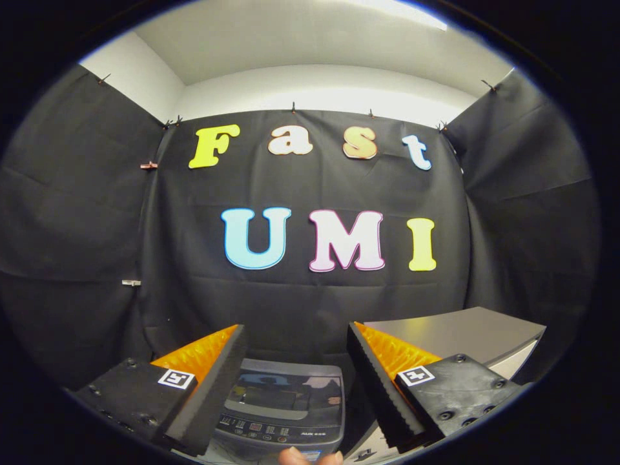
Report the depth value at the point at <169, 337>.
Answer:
76.7 cm
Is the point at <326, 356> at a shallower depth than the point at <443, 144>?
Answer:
yes
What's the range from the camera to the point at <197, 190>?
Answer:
94.8 cm
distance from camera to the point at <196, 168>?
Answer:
97.6 cm
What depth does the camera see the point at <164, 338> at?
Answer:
75.5 cm
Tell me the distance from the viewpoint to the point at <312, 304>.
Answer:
87.7 cm
